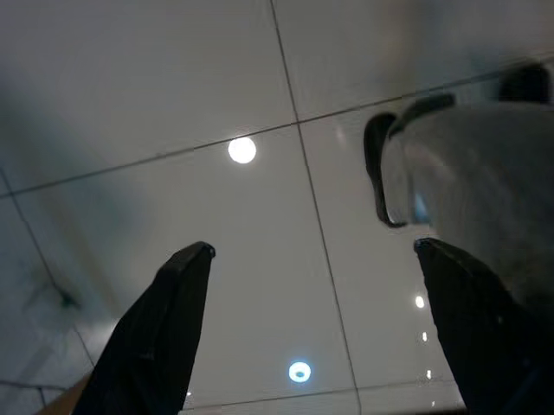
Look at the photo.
the spot at pixel (297,183) ↔ the spot at pixel (241,158) distance (m) = 0.108
3D distance between the spot at pixel (315,60) and the spot at pixel (334,386) (m) = 0.668
the spot at pixel (529,72) depth value (m) = 0.534
the spot at pixel (288,63) z-depth (m) = 0.568
which nearer the spot at pixel (334,386) or the spot at pixel (241,158) = spot at pixel (241,158)
camera depth of the spot at pixel (370,215) (m) = 0.641
the spot at pixel (297,183) depth value (m) = 0.632
